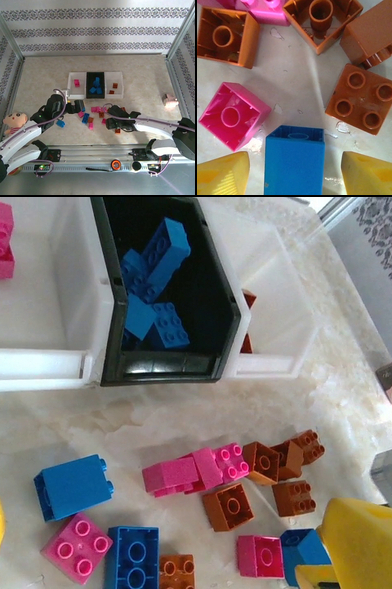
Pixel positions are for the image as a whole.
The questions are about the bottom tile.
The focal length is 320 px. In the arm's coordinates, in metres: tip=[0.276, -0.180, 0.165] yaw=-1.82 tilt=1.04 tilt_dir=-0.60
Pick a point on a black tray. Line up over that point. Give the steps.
Black tray: at (157, 368)
Going straight down, the gripper lands at: (47, 538)
Offset right in the picture ~ 0.061 m
Offset up in the picture ~ 0.130 m
Picture right, in the arm's axes = (cos(yaw), sin(yaw)) = (cos(-1.82), sin(-1.82)) = (-0.247, -0.969)
Picture up, in the arm's axes = (-sin(yaw), cos(yaw)) = (0.969, -0.247)
Move = offset right * picture right + offset up * picture up = 0.061 * (-0.247, -0.969) + 0.130 * (0.969, -0.247) = (0.111, -0.091) m
New position = tip + move = (0.276, -0.180) + (0.111, -0.091) = (0.387, -0.271) m
Length of the move = sqrt(0.111**2 + (-0.091)**2) = 0.144 m
Lined up before the move (within 0.02 m)? 0.144 >= 0.02, so no
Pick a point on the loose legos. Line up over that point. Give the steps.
Loose legos: at (215, 483)
Going straight down, the gripper lands at: (47, 538)
Offset right in the picture ~ 0.119 m
Offset up in the picture ~ 0.045 m
Picture right, in the arm's axes = (cos(yaw), sin(yaw)) = (cos(-1.82), sin(-1.82)) = (-0.247, -0.969)
Picture up, in the arm's axes = (-sin(yaw), cos(yaw)) = (0.969, -0.247)
Move = offset right * picture right + offset up * picture up = 0.119 * (-0.247, -0.969) + 0.045 * (0.969, -0.247) = (0.014, -0.126) m
New position = tip + move = (0.276, -0.180) + (0.014, -0.126) = (0.290, -0.306) m
Length of the move = sqrt(0.014**2 + (-0.126)**2) = 0.127 m
Lined up before the move (within 0.02 m)? 0.127 >= 0.02, so no
